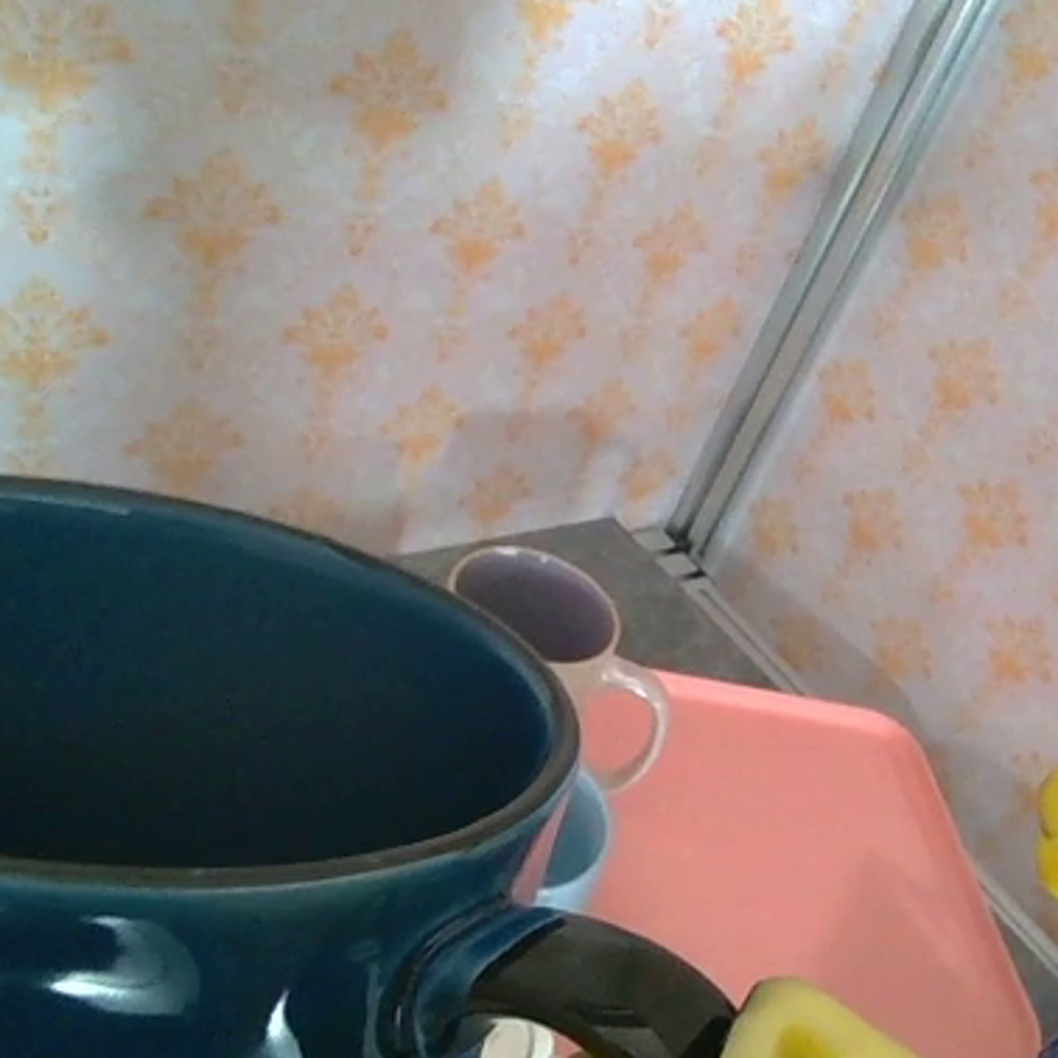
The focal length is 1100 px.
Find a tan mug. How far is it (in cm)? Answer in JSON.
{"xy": [527, 586], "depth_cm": 56.6}
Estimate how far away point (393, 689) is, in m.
0.14
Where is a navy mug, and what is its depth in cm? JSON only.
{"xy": [177, 796], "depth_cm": 14.9}
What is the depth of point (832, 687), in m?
0.86
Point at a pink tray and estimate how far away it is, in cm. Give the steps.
Location: (787, 838)
Edges: (618, 794), (993, 919)
Apparent span = √((993 - 618)² + (919 - 794)²) = 395 px
Physical span ≈ 24.0 cm
Depth = focal length × physical span / apparent span = 1100 × 24.0 / 395 = 66.8 cm
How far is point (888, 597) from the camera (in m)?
0.81
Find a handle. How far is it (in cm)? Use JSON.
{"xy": [569, 975], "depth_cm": 8.5}
